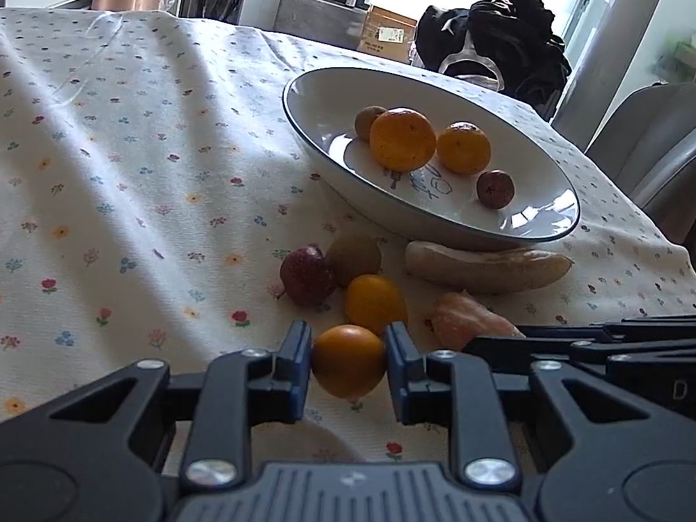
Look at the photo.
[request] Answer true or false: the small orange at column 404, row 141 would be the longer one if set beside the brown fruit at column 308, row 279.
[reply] true
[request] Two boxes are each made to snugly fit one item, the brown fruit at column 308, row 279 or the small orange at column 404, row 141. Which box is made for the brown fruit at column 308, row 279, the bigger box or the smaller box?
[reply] the smaller box
